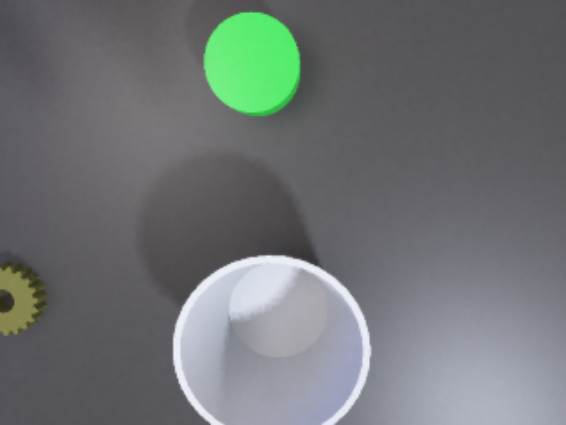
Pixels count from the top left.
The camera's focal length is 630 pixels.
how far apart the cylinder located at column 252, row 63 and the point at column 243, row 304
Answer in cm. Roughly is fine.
roughly 12 cm
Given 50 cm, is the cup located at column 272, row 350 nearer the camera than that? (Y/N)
Y
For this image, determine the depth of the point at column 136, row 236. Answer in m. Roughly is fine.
roughly 0.34 m
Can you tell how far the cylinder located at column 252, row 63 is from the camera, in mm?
roughly 295 mm
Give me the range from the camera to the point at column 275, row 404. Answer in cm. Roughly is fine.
roughly 29 cm
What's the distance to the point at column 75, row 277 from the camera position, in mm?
roughly 342 mm
